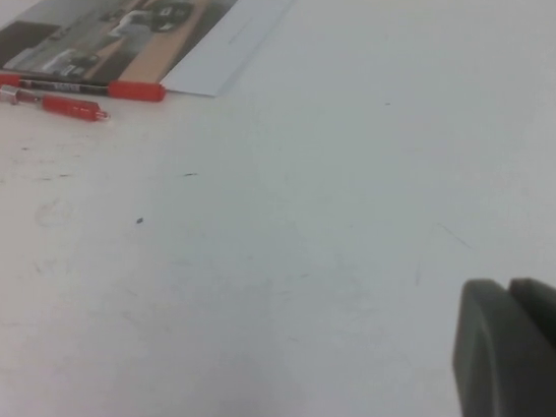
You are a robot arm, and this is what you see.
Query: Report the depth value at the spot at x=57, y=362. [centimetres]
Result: 27.7
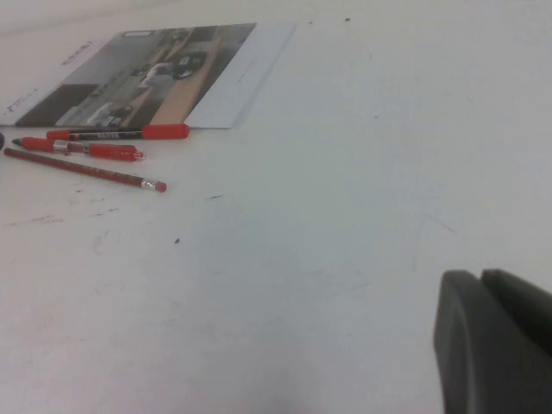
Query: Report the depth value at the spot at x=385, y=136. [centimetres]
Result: 40.5
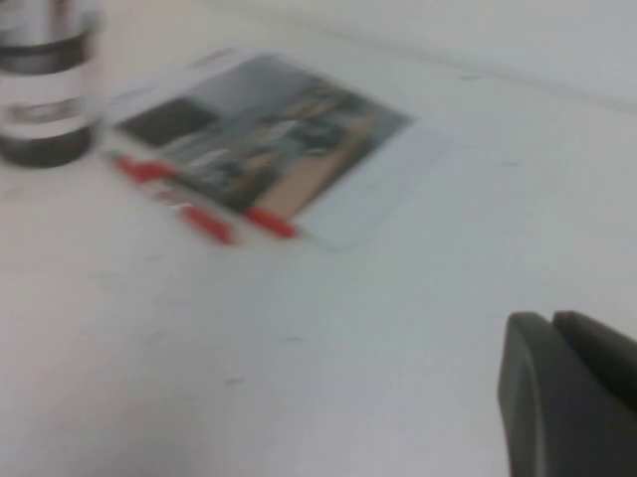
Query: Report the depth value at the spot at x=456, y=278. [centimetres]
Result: 45.7
